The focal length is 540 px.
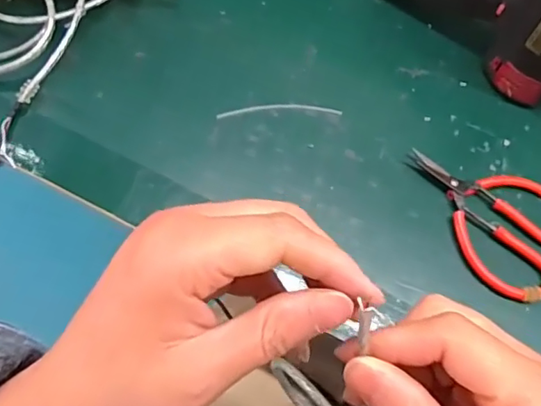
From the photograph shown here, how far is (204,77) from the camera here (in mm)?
396

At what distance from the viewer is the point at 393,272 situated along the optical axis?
1.176ft

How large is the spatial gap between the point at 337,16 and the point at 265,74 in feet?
0.273

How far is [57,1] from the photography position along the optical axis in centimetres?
41.1

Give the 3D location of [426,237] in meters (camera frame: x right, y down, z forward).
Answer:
(0.104, 0.021, 0.359)

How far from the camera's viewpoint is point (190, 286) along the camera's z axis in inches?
6.88

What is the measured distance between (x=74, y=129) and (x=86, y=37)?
0.078 metres

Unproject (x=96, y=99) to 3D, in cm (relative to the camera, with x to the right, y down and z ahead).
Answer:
(-12.6, -7.6, 38.6)

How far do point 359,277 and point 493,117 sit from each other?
0.264 metres

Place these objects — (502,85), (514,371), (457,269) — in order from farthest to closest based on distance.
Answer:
(502,85) → (457,269) → (514,371)

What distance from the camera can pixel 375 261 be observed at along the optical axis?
0.360 meters

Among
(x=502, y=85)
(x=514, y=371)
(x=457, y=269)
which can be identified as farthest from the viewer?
(x=502, y=85)

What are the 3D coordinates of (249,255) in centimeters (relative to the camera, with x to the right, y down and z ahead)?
(-0.6, 1.6, 17.8)

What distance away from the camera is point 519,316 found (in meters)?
0.344

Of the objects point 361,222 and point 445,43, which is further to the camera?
point 445,43

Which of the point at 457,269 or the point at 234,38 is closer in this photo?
the point at 457,269

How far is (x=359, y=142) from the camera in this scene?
0.381m

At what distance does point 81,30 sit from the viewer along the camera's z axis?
15.69 inches

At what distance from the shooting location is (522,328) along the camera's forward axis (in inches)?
13.46

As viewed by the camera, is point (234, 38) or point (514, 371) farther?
point (234, 38)

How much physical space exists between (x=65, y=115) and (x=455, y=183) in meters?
0.276

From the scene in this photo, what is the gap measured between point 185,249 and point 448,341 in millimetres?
93

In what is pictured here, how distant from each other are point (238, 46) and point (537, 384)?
315mm
